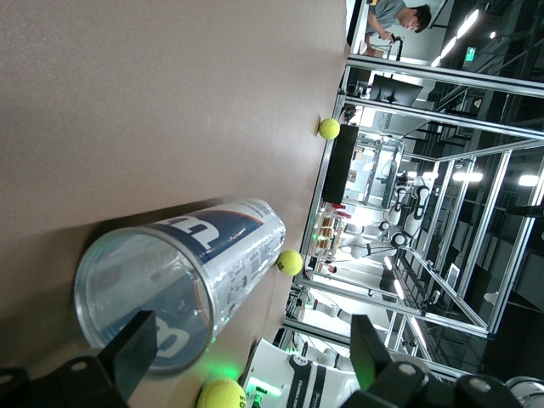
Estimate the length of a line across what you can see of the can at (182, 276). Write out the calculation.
Actual size: about 7.6 cm
Edge pixels: (168, 219), (201, 354)
Size in pixels = sqrt((201 - 168)^2 + (354 - 219)^2) = 139 px
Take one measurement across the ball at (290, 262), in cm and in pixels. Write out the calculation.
Actual size: about 6.7 cm
Edge pixels: (290, 250), (290, 275)
Size in pixels = 275 - 250 = 25 px
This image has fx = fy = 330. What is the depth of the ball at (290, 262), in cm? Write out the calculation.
Distance from the camera = focal length * actual size / size in pixels = 330 * 6.7 / 25 = 88.4 cm
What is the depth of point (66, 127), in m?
0.136
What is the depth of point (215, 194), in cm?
32.2
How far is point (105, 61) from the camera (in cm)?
14.8
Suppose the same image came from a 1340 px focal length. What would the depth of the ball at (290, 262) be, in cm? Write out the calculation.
Distance from the camera = focal length * actual size / size in pixels = 1340 * 6.7 / 25 = 359.1 cm
